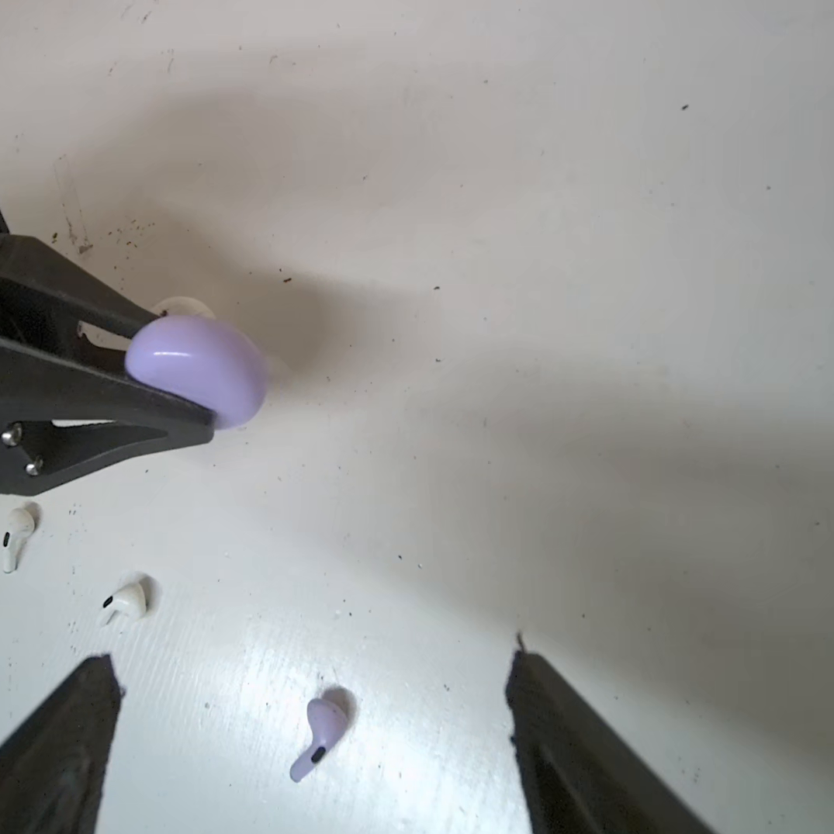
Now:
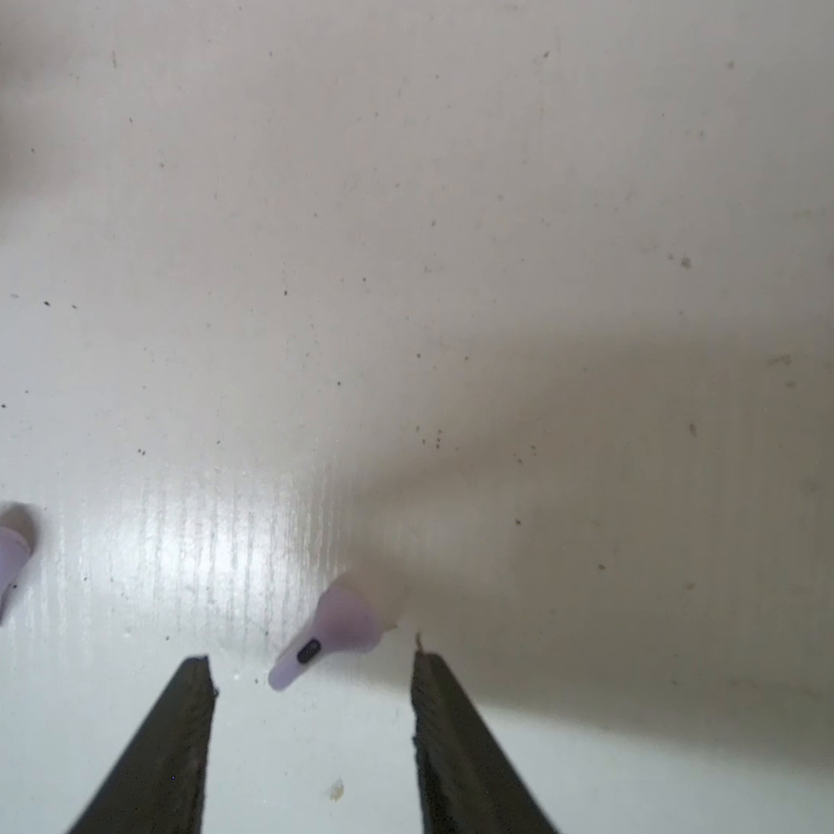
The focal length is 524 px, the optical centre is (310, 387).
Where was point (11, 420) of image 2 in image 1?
[353, 626]
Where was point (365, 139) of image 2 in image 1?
[664, 530]
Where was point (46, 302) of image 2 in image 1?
[400, 557]
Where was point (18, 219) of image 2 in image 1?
[394, 496]
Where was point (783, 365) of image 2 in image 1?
out of view
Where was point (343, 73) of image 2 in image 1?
[653, 482]
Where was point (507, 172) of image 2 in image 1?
[778, 591]
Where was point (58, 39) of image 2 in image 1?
[449, 398]
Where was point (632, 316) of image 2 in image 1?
out of view
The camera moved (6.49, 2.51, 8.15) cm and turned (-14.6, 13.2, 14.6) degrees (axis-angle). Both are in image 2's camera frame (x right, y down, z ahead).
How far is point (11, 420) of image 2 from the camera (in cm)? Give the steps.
In image 1: (353, 626)
Lens distortion: small, but non-square pixels can throw off triangulation
Depth by eye ≈ 14.4 cm
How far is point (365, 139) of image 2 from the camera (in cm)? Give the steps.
In image 1: (664, 530)
Lens distortion: small, but non-square pixels can throw off triangulation
Depth by eye ≈ 12.2 cm
